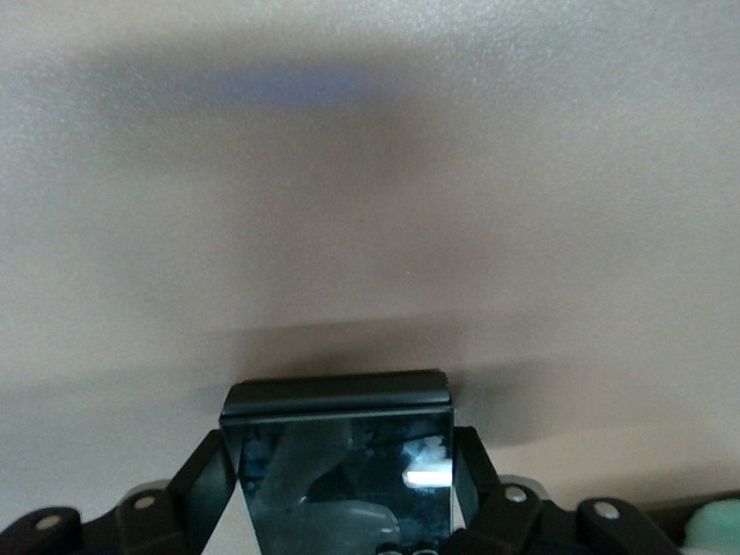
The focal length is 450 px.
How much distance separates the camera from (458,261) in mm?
132

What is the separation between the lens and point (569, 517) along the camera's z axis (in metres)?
0.106

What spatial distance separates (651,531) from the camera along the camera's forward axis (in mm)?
93

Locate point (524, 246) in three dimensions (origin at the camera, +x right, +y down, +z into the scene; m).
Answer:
(0.044, -0.009, 0.130)

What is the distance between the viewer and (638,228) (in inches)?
5.04

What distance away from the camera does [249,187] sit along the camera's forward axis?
0.123 metres

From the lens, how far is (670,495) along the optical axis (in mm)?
173

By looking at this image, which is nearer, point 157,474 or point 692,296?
point 692,296

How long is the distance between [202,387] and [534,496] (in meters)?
0.107

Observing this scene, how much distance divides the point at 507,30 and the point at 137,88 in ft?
0.304

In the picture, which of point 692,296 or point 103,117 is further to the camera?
point 692,296

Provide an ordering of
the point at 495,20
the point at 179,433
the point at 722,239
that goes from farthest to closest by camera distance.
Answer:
1. the point at 179,433
2. the point at 722,239
3. the point at 495,20

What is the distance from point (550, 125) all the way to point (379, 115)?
0.147ft

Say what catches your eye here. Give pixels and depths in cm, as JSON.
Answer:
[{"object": "phone", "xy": [335, 457], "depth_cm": 14.0}]

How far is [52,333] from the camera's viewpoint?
0.463ft

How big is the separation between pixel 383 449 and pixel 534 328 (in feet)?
0.200

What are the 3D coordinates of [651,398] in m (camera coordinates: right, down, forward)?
(0.097, 0.041, 0.154)

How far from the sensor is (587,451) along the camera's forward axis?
0.537ft
